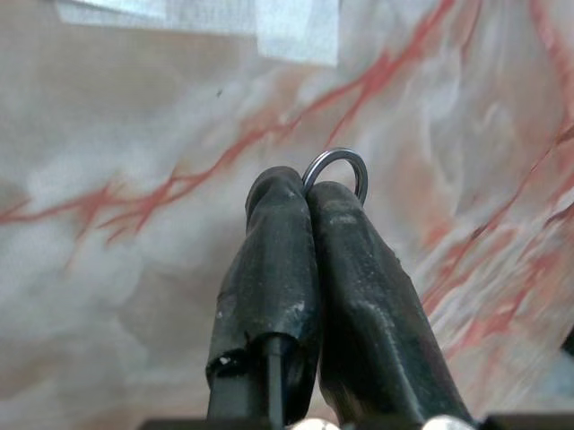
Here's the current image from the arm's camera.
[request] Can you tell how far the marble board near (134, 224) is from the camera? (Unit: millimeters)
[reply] 138
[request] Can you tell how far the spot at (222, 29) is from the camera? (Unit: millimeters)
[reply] 124
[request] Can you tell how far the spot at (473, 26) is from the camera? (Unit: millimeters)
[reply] 168
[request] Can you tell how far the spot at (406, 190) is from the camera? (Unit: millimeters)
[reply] 198
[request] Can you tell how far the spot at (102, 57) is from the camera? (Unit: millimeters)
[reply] 110
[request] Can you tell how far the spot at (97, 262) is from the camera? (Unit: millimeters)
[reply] 138
